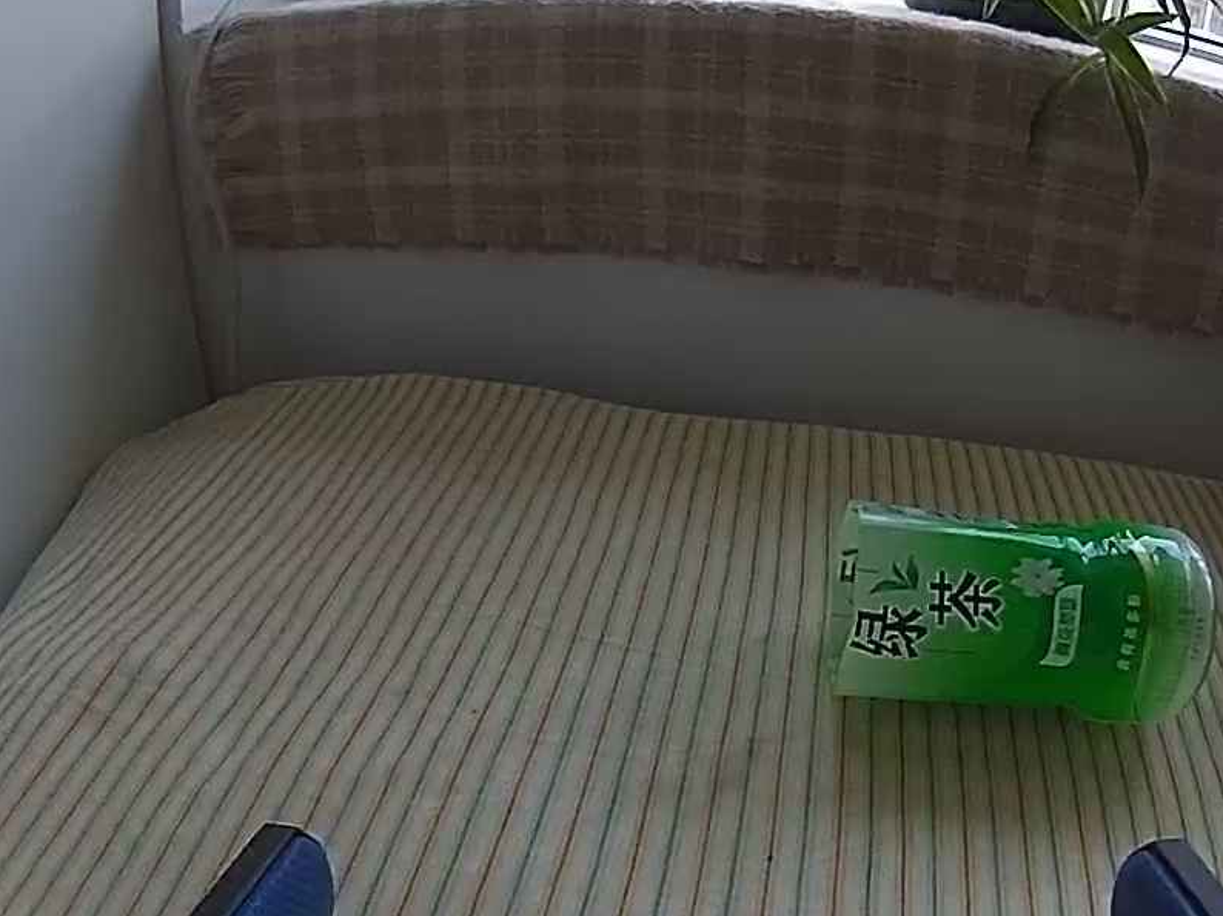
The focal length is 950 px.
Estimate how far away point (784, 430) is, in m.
0.443
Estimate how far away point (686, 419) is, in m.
0.441
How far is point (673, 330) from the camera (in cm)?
47.1
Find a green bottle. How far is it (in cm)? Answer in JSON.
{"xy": [954, 610], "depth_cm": 26.4}
